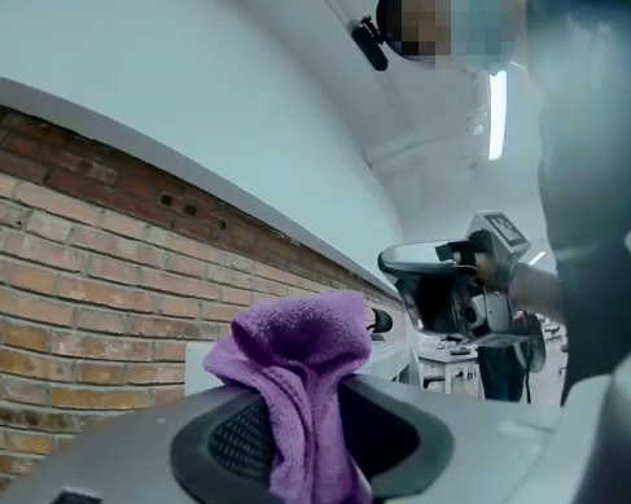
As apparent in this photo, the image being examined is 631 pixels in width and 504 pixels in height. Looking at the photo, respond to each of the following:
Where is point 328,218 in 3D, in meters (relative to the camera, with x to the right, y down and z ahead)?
(0.065, -0.168, 0.975)

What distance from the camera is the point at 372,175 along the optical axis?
217.8cm

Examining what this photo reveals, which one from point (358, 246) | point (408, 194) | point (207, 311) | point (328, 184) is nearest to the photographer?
point (207, 311)

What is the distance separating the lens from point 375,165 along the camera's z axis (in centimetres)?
218.4

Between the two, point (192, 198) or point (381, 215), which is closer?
point (192, 198)

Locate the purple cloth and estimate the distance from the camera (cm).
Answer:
(298, 363), 8.8 cm

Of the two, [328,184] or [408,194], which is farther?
[408,194]

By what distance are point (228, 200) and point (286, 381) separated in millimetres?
620

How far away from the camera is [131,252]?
0.370 metres

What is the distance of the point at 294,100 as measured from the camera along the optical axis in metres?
1.004

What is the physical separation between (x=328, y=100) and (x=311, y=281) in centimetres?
162.5

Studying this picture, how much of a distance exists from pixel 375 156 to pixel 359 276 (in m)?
1.412

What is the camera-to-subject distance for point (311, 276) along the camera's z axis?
983 mm

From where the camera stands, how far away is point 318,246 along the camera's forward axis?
93.4 centimetres

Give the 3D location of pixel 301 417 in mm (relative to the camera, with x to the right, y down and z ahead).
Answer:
(-6, 80, 75)

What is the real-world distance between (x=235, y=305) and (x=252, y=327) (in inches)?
22.36

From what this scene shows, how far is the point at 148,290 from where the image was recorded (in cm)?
38.4

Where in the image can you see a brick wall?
(29,285)

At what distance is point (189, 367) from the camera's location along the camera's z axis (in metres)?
0.263
